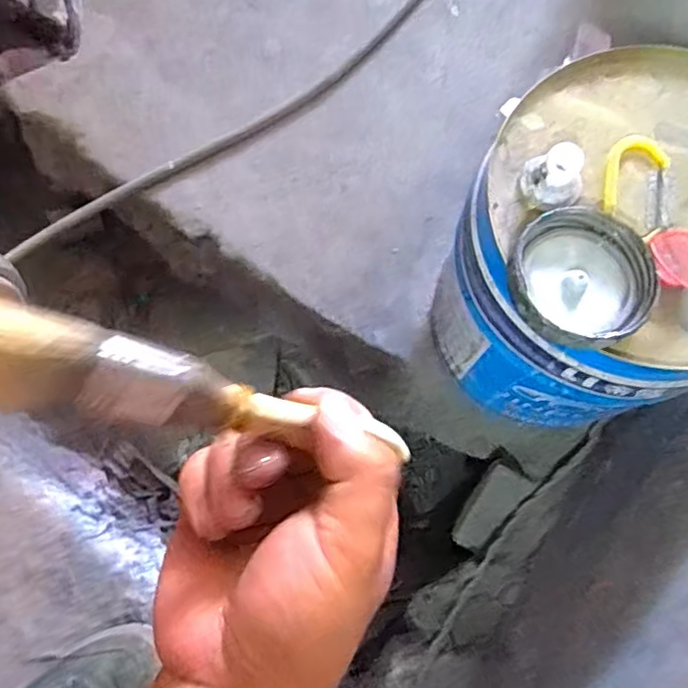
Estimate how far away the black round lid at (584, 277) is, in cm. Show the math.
Edge pixels: (507, 280), (659, 280)
True span ≈ 10.5 cm
Apparent span = 659 - 507 = 152 px
Focal length ≈ 610 px
Depth = focal length * true span / apparent span = 610 * 10.5 / 152 = 42.1 cm
